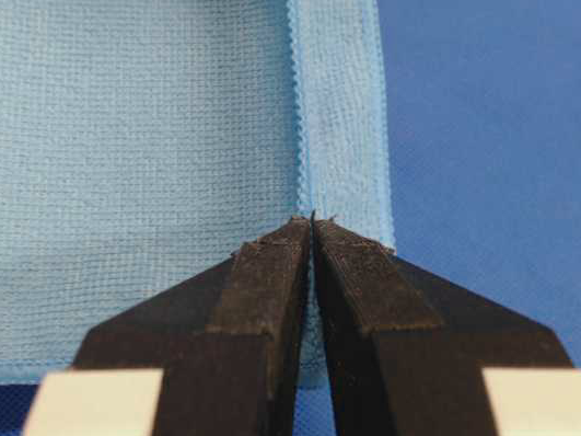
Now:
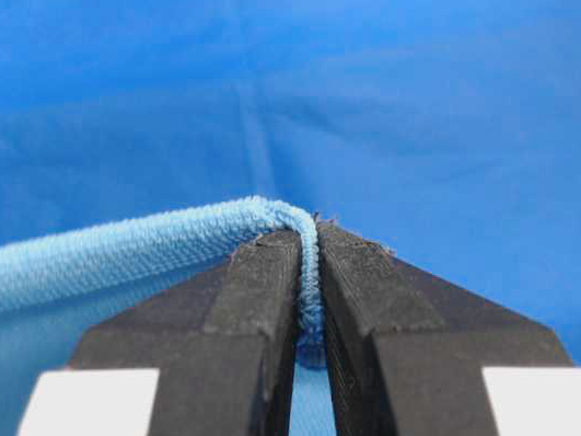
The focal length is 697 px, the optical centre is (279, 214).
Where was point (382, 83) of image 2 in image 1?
out of view
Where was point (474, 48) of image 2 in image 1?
out of view
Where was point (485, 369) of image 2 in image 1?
on the gripper
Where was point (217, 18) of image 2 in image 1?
out of view
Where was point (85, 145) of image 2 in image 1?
out of view
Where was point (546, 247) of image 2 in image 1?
out of view
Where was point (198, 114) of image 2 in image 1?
out of view
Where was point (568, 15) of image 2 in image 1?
out of view
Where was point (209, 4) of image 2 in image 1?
out of view
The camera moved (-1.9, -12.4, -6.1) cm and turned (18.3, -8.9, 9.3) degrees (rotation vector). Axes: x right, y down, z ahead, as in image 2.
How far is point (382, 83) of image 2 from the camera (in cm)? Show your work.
In image 1: out of view, so can't triangulate
Estimated depth ≈ 38.8 cm
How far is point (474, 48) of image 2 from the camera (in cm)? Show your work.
In image 1: out of view, so can't triangulate
Estimated depth ≈ 39.6 cm
